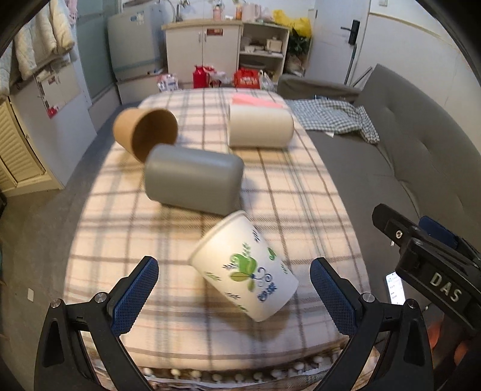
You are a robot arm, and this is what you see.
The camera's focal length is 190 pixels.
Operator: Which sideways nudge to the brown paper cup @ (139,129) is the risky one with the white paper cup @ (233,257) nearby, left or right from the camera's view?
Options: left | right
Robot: right
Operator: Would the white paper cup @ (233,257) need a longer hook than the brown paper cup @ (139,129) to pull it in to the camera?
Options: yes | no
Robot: no
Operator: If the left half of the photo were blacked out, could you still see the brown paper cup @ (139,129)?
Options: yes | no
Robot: no
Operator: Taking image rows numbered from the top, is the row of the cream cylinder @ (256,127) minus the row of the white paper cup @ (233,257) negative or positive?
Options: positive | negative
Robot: negative
